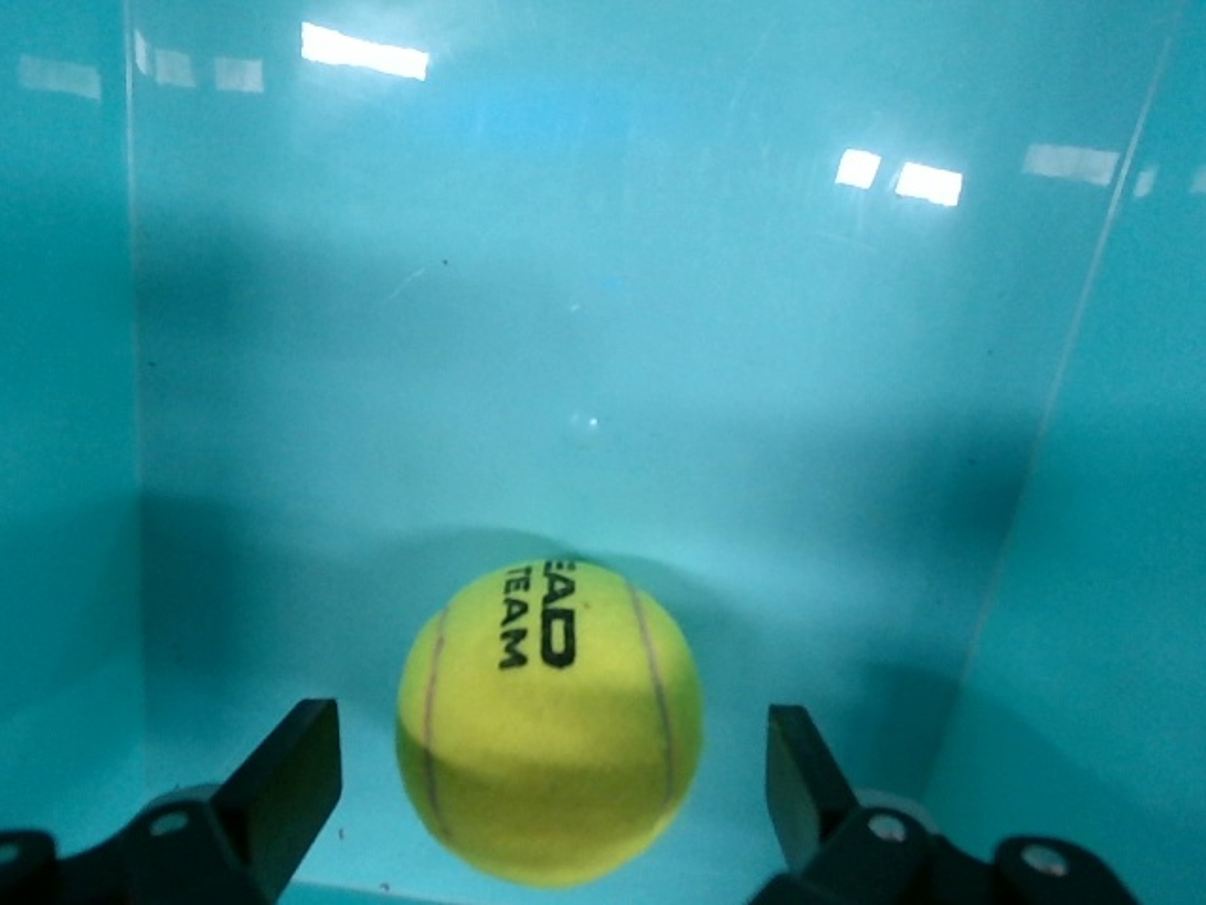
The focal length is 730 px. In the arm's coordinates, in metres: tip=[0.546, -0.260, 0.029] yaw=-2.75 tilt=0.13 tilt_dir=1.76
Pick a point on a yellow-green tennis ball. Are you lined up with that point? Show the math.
Yellow-green tennis ball: at (551, 702)
Going straight down, the gripper lands at: (559, 721)
Error right in the picture ≈ 0.002 m
Error up in the picture ≈ 0.022 m
Picture right, in the arm's axes = (cos(yaw), sin(yaw)) = (cos(-2.75), sin(-2.75)) = (-0.924, -0.382)
Picture up, in the arm's axes = (-sin(yaw), cos(yaw)) = (0.382, -0.924)
Move = error right * picture right + error up * picture up = 0.002 * (-0.924, -0.382) + 0.022 * (0.382, -0.924) = (0.007, -0.021) m
Goal = tip + move = (0.546, -0.260) + (0.007, -0.021) = (0.553, -0.281) m
Length of the move = sqrt(0.007^2 + (-0.021)^2) = 0.022 m
Lined up (within 0.02 m)? 0.022 >= 0.02, so no
